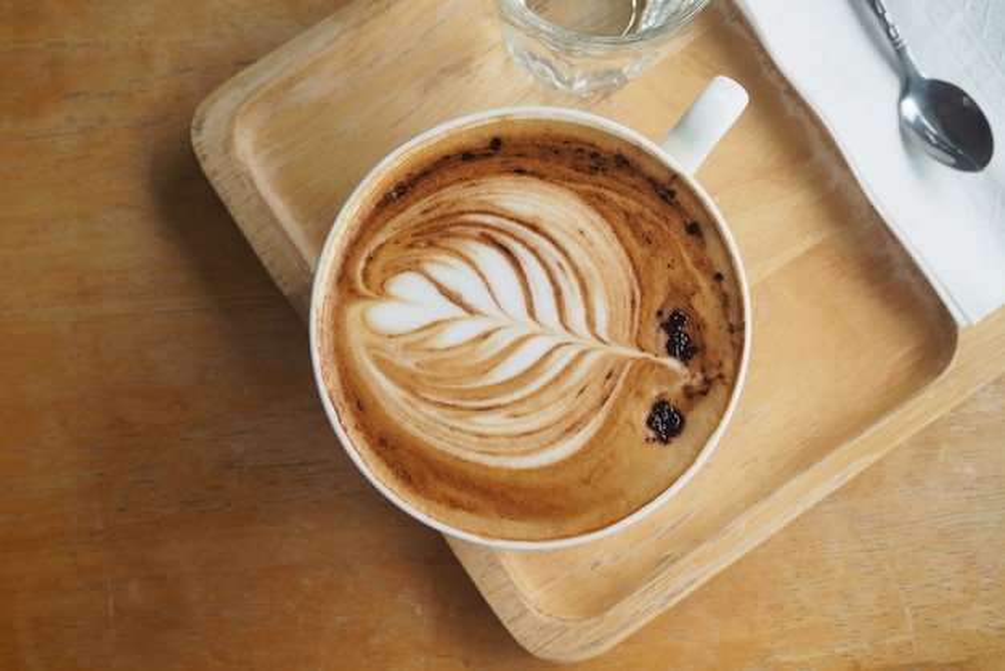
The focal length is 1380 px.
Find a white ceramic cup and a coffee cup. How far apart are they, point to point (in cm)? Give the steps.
White ceramic cup: at (667, 151), depth ≈ 33.0 cm
Coffee cup: at (535, 321), depth ≈ 33.0 cm
Difference across the image ≈ 5.1 cm
Depth difference = 33.0 - 33.0 = 0.0 cm
Total distance = √(difference across the image² + depth difference²) = √(5.1² + 0.0²) = 5.1 cm
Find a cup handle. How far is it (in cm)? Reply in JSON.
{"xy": [705, 122], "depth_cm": 32.5}
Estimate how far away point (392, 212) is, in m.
0.331
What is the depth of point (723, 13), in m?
0.366
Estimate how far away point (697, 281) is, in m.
0.328
